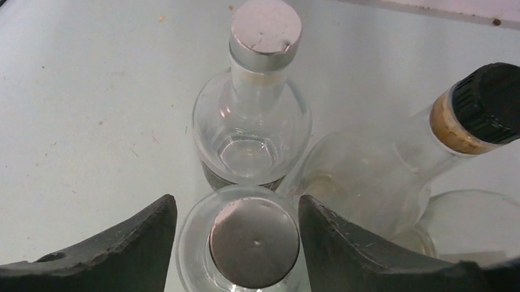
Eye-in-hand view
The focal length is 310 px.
[request] What direction, left or right, puts the gripper in line with the silver cap located at x=264, y=25? Answer in JSON.
[reply] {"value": "right"}
[request] Are my fingertips within 6 centimeters of the grey cap located at x=253, y=243? Answer in JSON.
[reply] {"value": true}
[request] To grab the black cap located at x=496, y=93, do I steer left or right? Answer in JSON.
[reply] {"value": "right"}
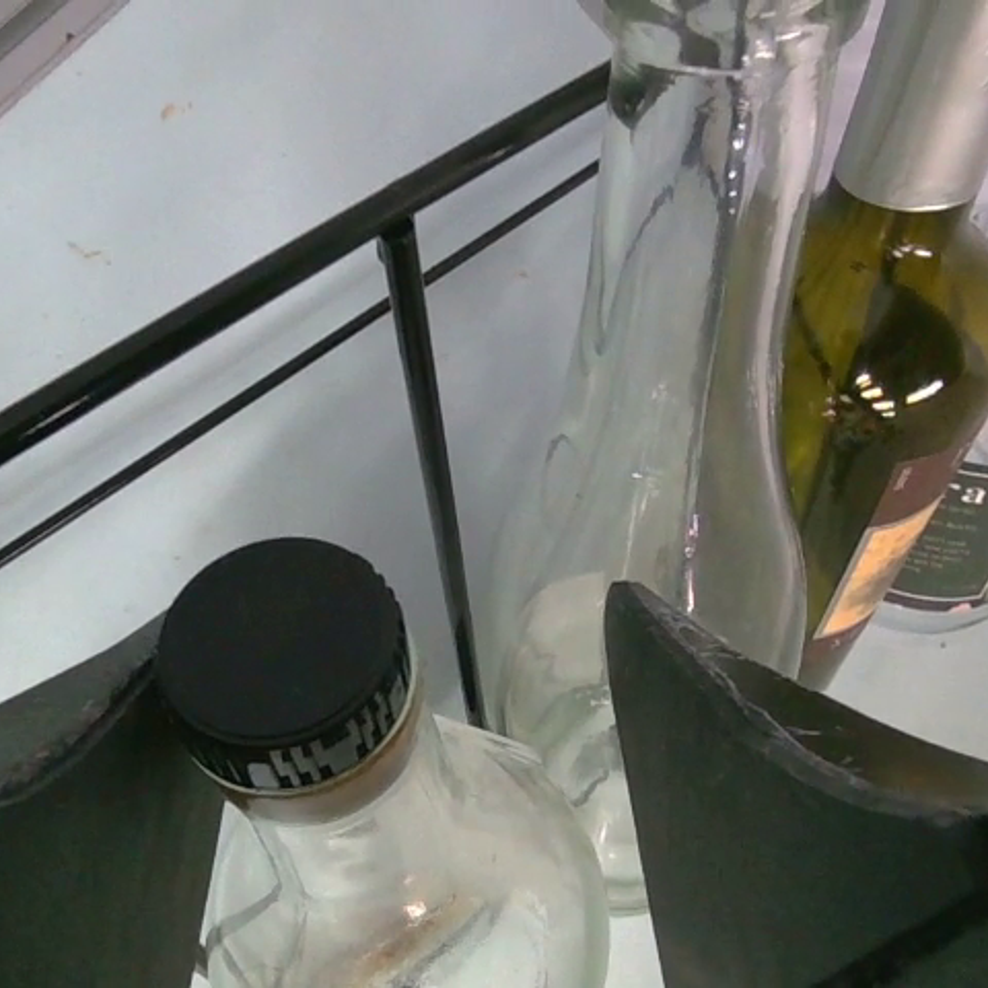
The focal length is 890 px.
[request] What direction, left or right, puts the gripper in line with the black-capped bottle located at x=287, y=657? Answer in JSON.
[reply] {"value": "left"}
[request] Are my fingertips within 20 centimeters of the green bottle located at x=894, y=412? Answer in JSON.
[reply] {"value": true}
